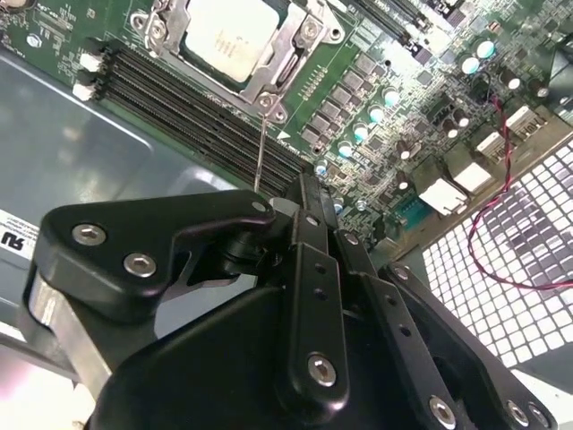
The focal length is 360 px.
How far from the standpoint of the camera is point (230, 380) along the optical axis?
0.061 m

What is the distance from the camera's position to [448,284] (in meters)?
0.190

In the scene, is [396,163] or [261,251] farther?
[396,163]

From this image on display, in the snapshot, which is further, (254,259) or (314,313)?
(254,259)

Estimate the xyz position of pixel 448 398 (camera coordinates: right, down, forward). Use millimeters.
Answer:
(32, 36, 69)

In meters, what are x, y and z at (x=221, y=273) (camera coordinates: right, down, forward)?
(-0.019, 0.018, 0.107)

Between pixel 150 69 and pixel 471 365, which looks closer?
pixel 471 365

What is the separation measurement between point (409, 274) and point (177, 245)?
77 millimetres

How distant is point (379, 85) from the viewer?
0.202 metres

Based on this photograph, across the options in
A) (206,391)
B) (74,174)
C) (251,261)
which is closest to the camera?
(206,391)

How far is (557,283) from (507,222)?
50 mm

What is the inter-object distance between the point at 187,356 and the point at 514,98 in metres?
0.211

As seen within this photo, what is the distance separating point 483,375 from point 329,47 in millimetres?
171

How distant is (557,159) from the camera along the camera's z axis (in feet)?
0.555

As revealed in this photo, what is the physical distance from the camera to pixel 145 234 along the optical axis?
0.078m

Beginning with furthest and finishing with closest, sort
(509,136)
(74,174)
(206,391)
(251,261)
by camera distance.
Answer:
(74,174) > (509,136) > (251,261) > (206,391)

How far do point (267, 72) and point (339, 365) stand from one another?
0.567ft

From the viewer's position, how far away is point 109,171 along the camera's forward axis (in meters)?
0.220

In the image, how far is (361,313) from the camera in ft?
0.306

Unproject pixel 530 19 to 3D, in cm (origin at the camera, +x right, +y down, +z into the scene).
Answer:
(12.1, -9.6, 17.3)

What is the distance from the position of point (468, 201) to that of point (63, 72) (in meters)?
0.262

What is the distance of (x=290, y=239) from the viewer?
10.7 centimetres

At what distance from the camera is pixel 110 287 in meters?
0.064
